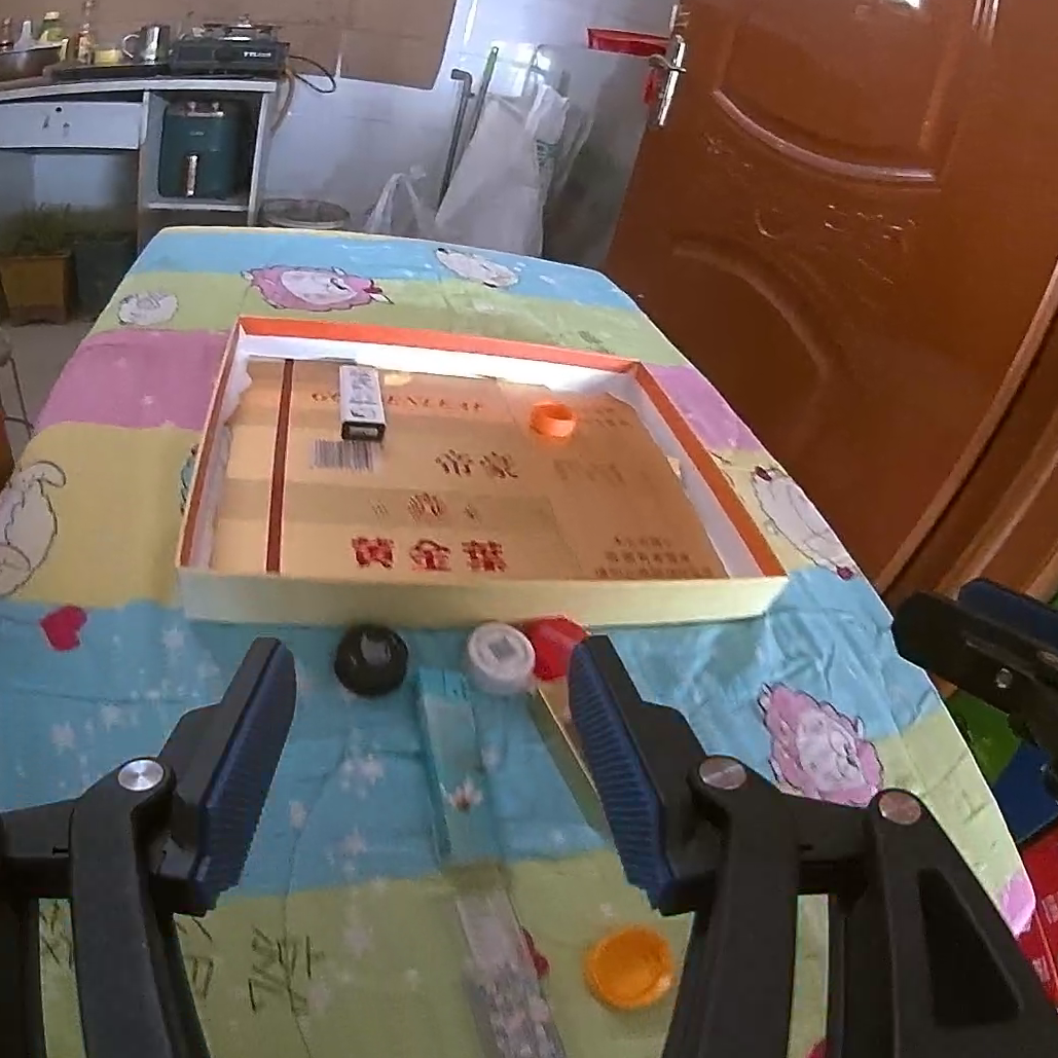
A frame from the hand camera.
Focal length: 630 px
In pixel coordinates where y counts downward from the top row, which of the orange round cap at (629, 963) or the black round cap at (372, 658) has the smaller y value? The black round cap
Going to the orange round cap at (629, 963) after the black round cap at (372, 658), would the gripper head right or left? Right
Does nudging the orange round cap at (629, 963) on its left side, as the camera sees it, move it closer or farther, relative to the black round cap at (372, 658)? Farther
